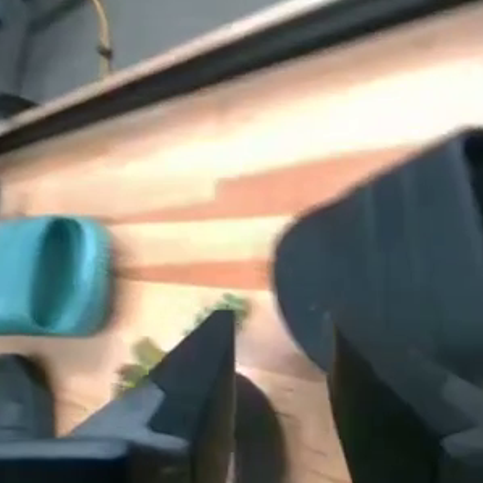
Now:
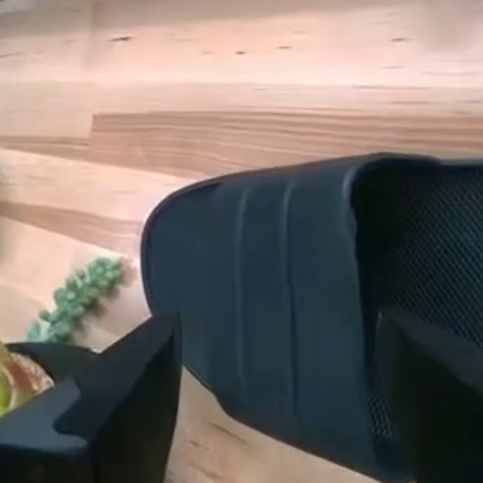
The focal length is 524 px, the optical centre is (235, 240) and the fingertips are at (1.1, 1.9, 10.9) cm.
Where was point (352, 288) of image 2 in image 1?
[479, 242]
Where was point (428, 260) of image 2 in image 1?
out of view
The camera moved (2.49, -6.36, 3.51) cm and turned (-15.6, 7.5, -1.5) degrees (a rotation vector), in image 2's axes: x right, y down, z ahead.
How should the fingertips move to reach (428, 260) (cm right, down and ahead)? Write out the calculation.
In image 1: out of view, so can't triangulate
Estimated depth ≈ 16.4 cm
Right of the camera = (x - centre x) · depth / focal length = (428 - 235) · 16.4 / 524 = 6.0 cm
Down from the camera = (y - centre y) · depth / focal length = (260 - 240) · 16.4 / 524 = 0.6 cm
From the fingertips = (right, down, depth) - fingertips = (6.0, 0.6, 16.4) - (1.1, 1.9, 10.9) = (4.9, -1.3, 5.5) cm
Would the fingertips close on that exact spot? no
